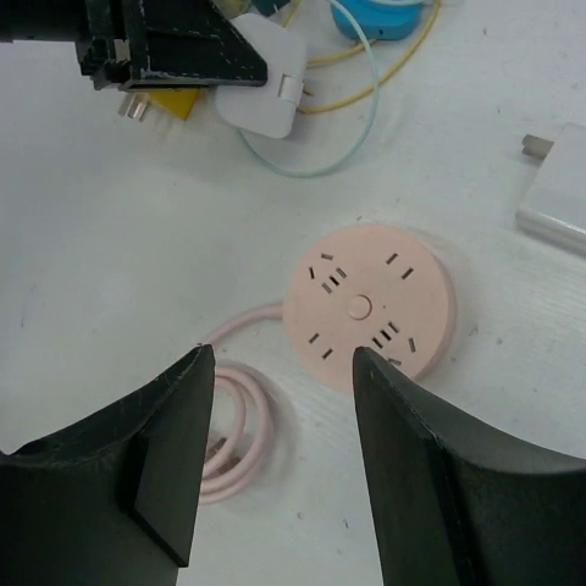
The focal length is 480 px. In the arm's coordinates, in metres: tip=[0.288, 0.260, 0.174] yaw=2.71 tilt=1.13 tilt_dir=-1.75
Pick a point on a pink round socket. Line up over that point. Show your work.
Pink round socket: at (369, 307)
Going straight down, the gripper lands at: (406, 375)
Gap right in the picture ~ -0.012 m
Gap up in the picture ~ 0.038 m
Picture right, in the arm's axes = (cos(yaw), sin(yaw)) = (cos(2.71), sin(2.71)) = (-0.908, 0.418)
Picture up, in the arm's axes = (-sin(yaw), cos(yaw)) = (-0.418, -0.908)
Move = gap right * picture right + gap up * picture up = -0.012 * (-0.908, 0.418) + 0.038 * (-0.418, -0.908) = (-0.005, -0.040) m
Target = tip + move = (0.288, 0.260) + (-0.005, -0.040) = (0.283, 0.220) m
Length of the move = sqrt((-0.005)**2 + (-0.040)**2) = 0.040 m
Already lined up (within 0.02 m)? 0.040 >= 0.02, so no
